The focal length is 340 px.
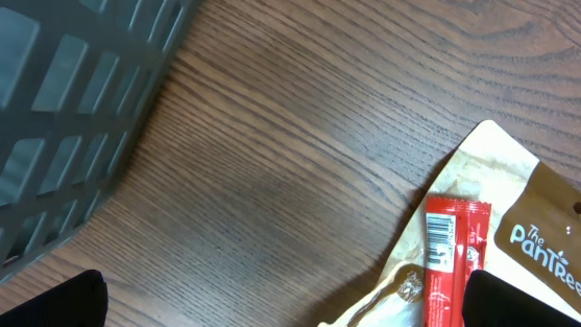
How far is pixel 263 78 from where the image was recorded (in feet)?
0.73

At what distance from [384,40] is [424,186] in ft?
0.32

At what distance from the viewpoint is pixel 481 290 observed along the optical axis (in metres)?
0.08

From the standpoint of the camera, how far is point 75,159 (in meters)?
0.15

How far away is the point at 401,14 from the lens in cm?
21.7

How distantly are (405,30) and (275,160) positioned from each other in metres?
0.12

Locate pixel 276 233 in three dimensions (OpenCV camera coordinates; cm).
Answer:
(-0.9, 4.8, 23.0)

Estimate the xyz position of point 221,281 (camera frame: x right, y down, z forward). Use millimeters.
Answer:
(-48, 83, 234)

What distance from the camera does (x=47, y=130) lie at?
0.12 metres

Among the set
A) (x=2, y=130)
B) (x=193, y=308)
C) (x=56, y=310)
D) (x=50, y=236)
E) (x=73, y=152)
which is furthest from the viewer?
(x=193, y=308)

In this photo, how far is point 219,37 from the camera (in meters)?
0.22

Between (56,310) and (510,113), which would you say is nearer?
(56,310)

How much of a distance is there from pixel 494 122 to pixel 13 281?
1.168ft

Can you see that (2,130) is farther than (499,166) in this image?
No

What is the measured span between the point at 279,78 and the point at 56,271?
0.698 ft

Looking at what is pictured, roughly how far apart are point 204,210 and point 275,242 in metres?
0.05

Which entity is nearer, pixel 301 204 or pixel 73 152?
pixel 73 152

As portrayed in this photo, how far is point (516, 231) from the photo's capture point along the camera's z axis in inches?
7.93

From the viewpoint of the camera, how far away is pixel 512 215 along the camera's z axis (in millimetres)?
204

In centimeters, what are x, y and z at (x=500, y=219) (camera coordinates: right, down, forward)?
(12.4, 3.3, 20.2)

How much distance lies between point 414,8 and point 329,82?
0.07 meters

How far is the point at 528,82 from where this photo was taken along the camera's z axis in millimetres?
216

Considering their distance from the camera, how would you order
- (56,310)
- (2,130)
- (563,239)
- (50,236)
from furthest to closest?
(563,239), (50,236), (2,130), (56,310)
